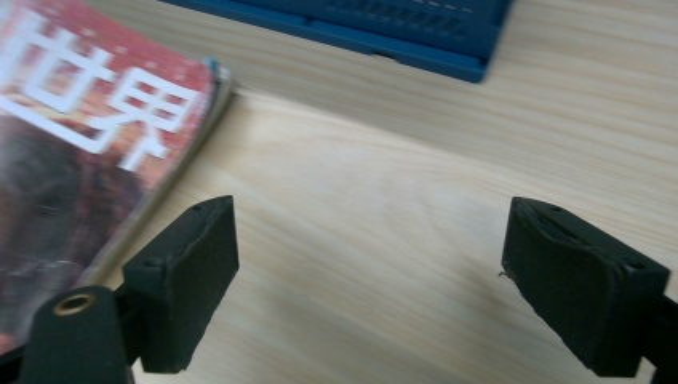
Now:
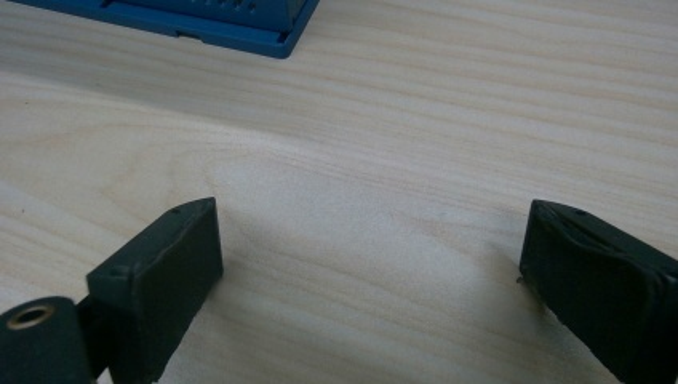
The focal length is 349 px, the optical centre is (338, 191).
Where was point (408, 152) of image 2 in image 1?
[620, 191]
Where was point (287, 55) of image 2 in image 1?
[480, 79]
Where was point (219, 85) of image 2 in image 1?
[419, 106]
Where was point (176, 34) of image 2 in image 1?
[371, 52]
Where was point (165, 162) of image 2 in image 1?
[379, 178]
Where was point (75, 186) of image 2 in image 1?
[302, 193]
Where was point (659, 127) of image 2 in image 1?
out of view
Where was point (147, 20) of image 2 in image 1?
[348, 38]
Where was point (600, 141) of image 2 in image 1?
out of view
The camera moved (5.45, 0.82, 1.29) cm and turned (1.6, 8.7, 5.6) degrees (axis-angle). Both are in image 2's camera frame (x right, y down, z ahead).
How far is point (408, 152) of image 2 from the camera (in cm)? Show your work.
Match in image 1: (620, 191)
Lens distortion: small
Without the rotation = (620, 191) rotated by (-1.6, -8.7, -5.6) degrees = (541, 178)
Disparity in x = 541 − 408 = 133 px
Pixels from centre = 541 − 338 = 203 px
Depth = (focal length × move right − pixels from centre × move ahead) / disparity = (349 × 5.45 − 203 × 1.29) / 133 = (1902.05 − 261.87) / 133 = 1640.18 / 133 = 12.3 cm
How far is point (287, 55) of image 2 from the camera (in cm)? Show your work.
Match in image 1: (480, 79)
Lens distortion: small
Without the rotation = (480, 79) rotated by (-1.6, -8.7, -5.6) degrees = (410, 84)
Disparity in x = 410 − 287 = 123 px
Pixels from centre = 410 − 338 = 72 px
Depth = (focal length × move right − pixels from centre × move ahead) / disparity = (349 × 5.45 − 72 × 1.29) / 123 = (1902.05 − 92.88) / 123 = 1809.17 / 123 = 14.7 cm
